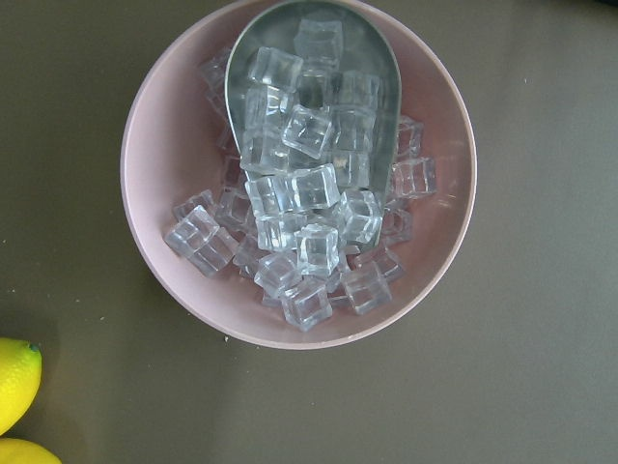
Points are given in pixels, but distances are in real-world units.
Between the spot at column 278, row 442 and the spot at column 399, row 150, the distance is twenty-four centimetres.
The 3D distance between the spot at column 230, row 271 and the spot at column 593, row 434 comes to thirty-one centimetres.
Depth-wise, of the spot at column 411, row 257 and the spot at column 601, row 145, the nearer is the spot at column 411, row 257.
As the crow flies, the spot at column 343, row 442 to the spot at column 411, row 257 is seventeen centimetres.
